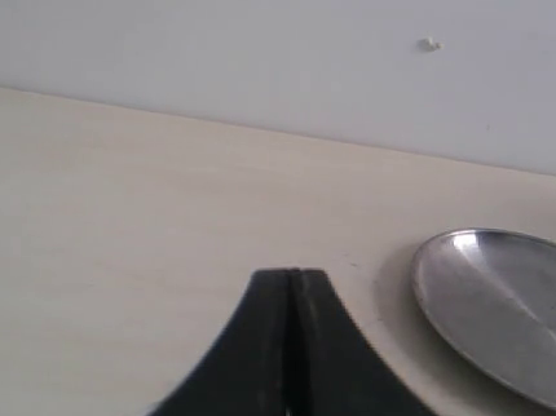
* **end effector to the plate near (548, 322) axial (inches):** 11.8
* **the plate near (548, 322) up/down offset (gripper frame) (inches; count down as positive):** 8.6
* **lateral correction for the plate near (548, 322):** right
